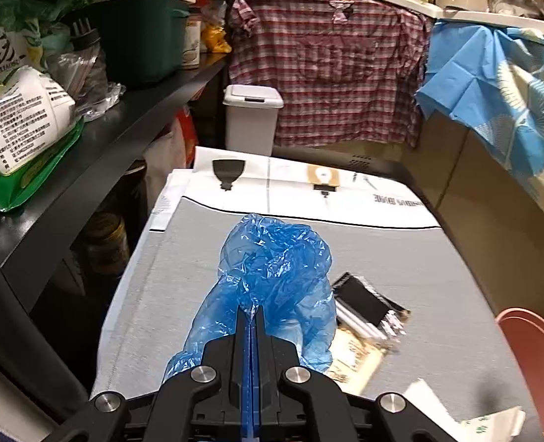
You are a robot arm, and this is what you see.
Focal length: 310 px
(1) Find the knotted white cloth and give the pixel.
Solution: I'd need a view that shows the knotted white cloth, and this one doesn't.
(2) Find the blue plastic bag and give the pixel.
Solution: column 276, row 272
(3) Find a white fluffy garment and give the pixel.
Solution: The camera can't see the white fluffy garment from here.
